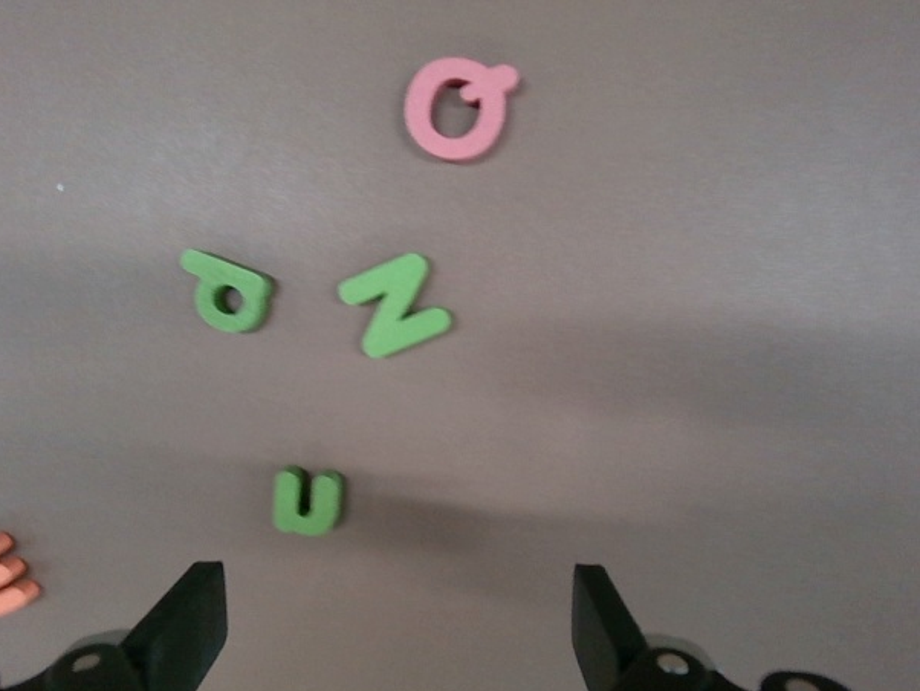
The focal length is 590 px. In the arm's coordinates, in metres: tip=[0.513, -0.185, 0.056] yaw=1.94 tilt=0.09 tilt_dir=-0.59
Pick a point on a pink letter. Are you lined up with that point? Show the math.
Pink letter: pixel (483, 84)
Going straight down, the gripper lands at: (421, 511)
Error right in the image: about 0.025 m
Error up in the image: about 0.151 m
Image right, in the arm's axes = (cos(yaw), sin(yaw)) = (cos(1.94), sin(1.94)) = (-0.361, 0.933)
Image up, in the arm's axes = (-sin(yaw), cos(yaw)) = (-0.933, -0.361)
Move = error right * image right + error up * image up = 0.025 * (-0.361, 0.933) + 0.151 * (-0.933, -0.361) = (-0.150, -0.031) m
New position = tip + move = (0.513, -0.185) + (-0.150, -0.031) = (0.363, -0.216) m
Length of the move = sqrt((-0.150)^2 + (-0.031)^2) = 0.153 m
Lined up (within 0.02 m)? 0.153 >= 0.02, so no
